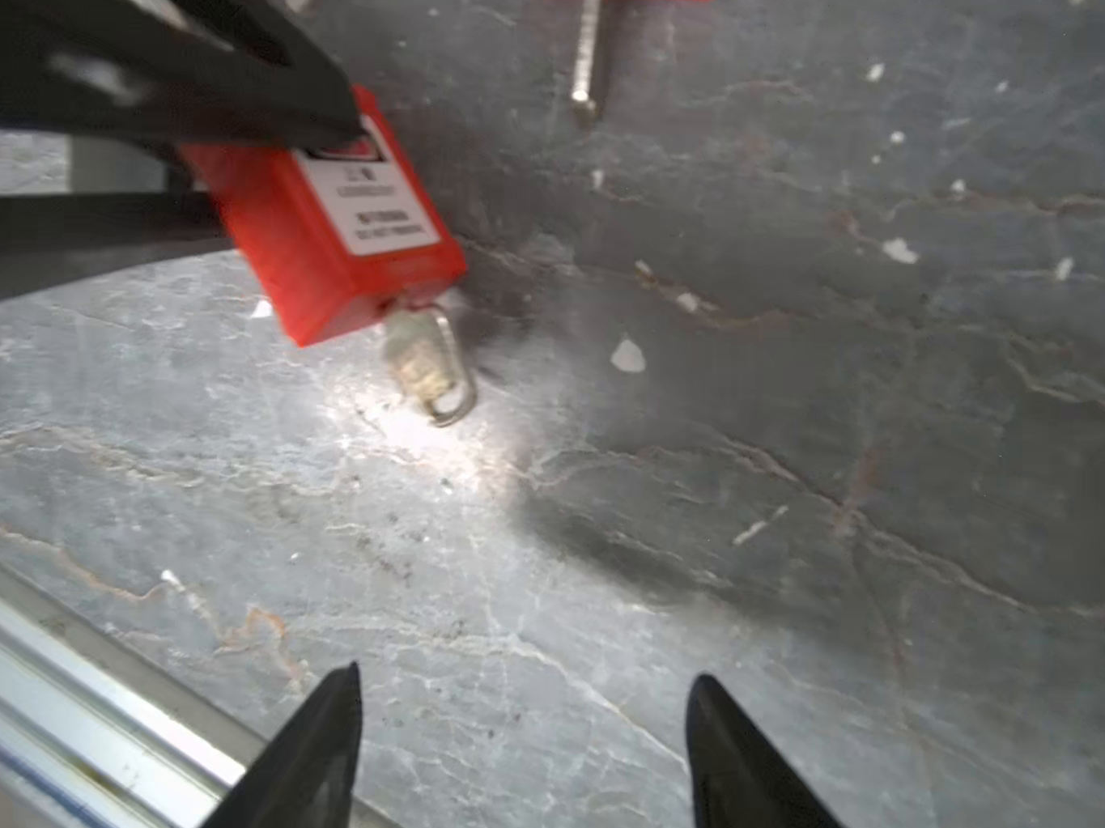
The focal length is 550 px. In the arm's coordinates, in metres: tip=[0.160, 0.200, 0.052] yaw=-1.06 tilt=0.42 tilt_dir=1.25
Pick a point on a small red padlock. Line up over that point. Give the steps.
Small red padlock: at (348, 247)
Spot straight below the gripper: (567, 574)
Gap right in the image ≈ -0.033 m
Gap up in the image ≈ 0.072 m
Image right, in the arm's axes = (cos(yaw), sin(yaw)) = (cos(-1.06), sin(-1.06)) = (0.489, -0.872)
Image up, in the arm's axes = (-sin(yaw), cos(yaw)) = (0.872, 0.489)
Move = gap right × image right + gap up × image up = -0.033 × (0.489, -0.872) + 0.072 × (0.872, 0.489) = (0.047, 0.064) m
New position = tip + move = (0.160, 0.200) + (0.047, 0.064) = (0.207, 0.264) m
Distance to move = √(0.047² + 0.064²) = 0.079 m
Lined up before moving (within 0.02 m)? 0.079 ≥ 0.02, so no
